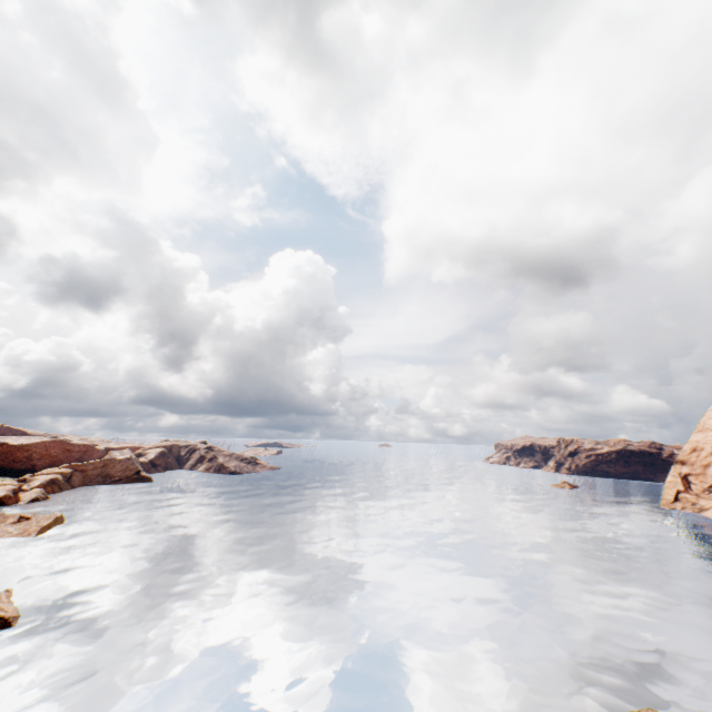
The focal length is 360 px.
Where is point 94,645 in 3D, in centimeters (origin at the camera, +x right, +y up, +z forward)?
(-2025, -2240, 2752)

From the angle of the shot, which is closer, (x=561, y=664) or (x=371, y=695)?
(x=371, y=695)

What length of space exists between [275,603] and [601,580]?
3793cm

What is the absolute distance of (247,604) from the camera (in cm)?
3447

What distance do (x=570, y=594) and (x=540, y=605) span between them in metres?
5.40

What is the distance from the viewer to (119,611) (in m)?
32.6

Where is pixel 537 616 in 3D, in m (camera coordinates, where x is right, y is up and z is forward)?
(17.13, -24.57, 33.53)

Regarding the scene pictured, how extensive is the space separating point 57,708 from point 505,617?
34162 mm

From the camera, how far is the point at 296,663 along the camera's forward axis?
26078mm

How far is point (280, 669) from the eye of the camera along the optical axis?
25.4 m

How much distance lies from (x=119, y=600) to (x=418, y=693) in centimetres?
2943

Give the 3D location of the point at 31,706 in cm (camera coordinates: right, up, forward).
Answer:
(-1959, -2120, 2150)

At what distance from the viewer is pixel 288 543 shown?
52.9m

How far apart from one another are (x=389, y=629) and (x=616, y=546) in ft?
148

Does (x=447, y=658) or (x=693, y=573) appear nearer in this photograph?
(x=447, y=658)

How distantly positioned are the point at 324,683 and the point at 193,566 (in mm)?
26367

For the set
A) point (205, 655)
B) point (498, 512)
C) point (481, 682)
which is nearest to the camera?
point (481, 682)

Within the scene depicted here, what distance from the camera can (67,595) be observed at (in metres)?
35.3

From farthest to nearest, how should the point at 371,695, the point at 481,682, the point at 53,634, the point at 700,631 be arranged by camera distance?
the point at 700,631, the point at 53,634, the point at 481,682, the point at 371,695

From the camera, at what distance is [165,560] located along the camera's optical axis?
1781 inches

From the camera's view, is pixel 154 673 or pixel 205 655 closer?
pixel 154 673

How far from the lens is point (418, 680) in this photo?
2462cm

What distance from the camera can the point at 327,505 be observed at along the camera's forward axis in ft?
261
